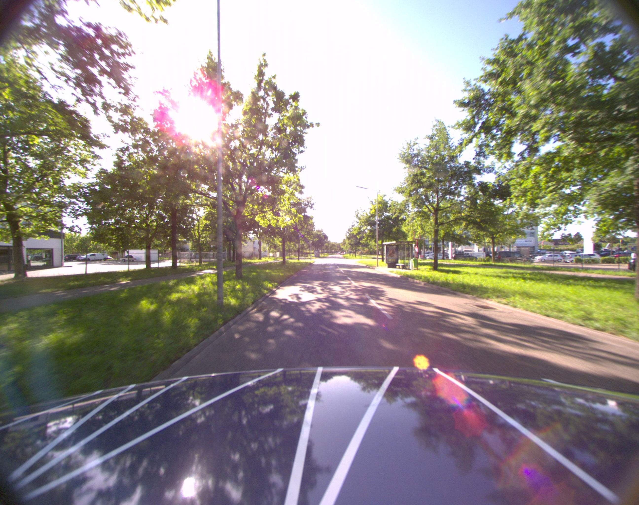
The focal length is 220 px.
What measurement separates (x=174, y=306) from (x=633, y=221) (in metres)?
13.9

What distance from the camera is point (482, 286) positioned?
982 cm

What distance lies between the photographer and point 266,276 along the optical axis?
47.7 feet

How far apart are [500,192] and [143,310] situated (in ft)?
57.4

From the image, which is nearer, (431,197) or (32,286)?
(32,286)

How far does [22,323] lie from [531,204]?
47.1 feet

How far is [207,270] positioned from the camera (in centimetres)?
1918

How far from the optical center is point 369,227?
31.0m

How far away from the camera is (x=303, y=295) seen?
899 centimetres

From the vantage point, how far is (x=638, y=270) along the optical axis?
5.68 m

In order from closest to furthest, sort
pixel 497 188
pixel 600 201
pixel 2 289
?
1. pixel 600 201
2. pixel 2 289
3. pixel 497 188

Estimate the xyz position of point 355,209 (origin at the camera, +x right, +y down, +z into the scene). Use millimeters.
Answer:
(4811, -6361, 31383)

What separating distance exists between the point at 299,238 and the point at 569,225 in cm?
2904

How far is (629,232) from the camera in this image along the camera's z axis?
23.3 feet

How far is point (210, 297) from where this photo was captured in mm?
7919

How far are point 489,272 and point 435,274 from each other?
4686 mm

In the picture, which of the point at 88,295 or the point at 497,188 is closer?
the point at 88,295

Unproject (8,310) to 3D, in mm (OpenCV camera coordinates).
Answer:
(-8748, 1541, 6288)

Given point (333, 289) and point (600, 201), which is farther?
point (333, 289)

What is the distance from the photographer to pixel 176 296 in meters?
8.23

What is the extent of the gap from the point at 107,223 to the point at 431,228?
26.7m

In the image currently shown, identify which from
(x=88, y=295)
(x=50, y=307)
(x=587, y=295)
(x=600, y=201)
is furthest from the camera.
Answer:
(x=88, y=295)

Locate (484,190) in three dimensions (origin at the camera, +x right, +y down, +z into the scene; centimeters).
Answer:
(1065, -415, 1459)
